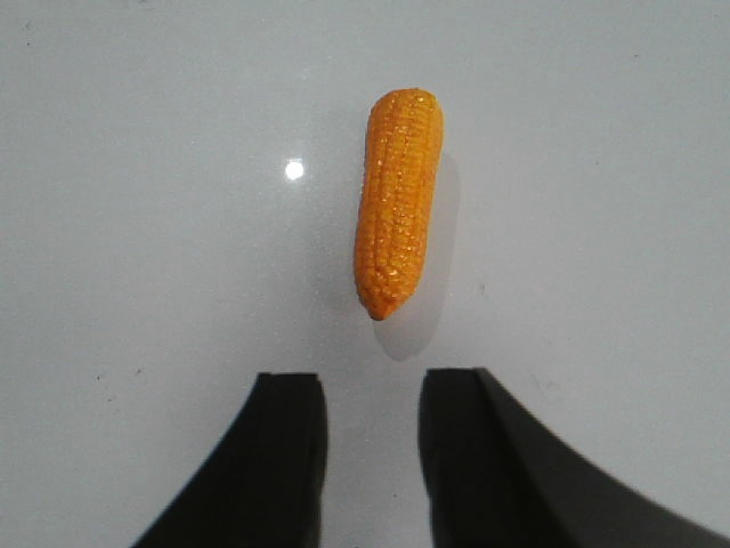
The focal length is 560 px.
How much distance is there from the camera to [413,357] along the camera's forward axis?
1.015 feet

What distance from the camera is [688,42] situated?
1.202ft

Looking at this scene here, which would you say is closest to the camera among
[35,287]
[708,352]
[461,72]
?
[708,352]

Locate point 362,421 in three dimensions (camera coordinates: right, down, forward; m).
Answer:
(0.000, 0.086, 0.300)

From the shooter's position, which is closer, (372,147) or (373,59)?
(372,147)

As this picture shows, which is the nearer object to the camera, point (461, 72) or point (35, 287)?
point (35, 287)

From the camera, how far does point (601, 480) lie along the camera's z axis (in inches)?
3.13

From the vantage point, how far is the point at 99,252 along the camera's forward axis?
1.151 ft

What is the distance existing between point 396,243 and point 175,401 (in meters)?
0.151

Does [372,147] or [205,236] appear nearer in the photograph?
[372,147]

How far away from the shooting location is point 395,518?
0.923 feet

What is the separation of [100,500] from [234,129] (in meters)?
0.233

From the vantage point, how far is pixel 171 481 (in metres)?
0.298

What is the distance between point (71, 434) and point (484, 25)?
36.2cm

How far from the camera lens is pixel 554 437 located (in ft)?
0.296

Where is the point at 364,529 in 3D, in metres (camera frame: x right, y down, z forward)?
(0.002, 0.133, 0.281)

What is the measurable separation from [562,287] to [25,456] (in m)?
0.311

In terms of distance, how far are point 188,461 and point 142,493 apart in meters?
0.028

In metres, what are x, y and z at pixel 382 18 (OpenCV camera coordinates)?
(0.015, -0.171, 0.399)

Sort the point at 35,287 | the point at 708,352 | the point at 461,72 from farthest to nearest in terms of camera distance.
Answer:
the point at 461,72 > the point at 35,287 > the point at 708,352

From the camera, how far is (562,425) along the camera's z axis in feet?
0.949

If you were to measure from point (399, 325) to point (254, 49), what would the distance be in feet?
0.740

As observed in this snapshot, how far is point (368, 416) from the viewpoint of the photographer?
0.300 metres
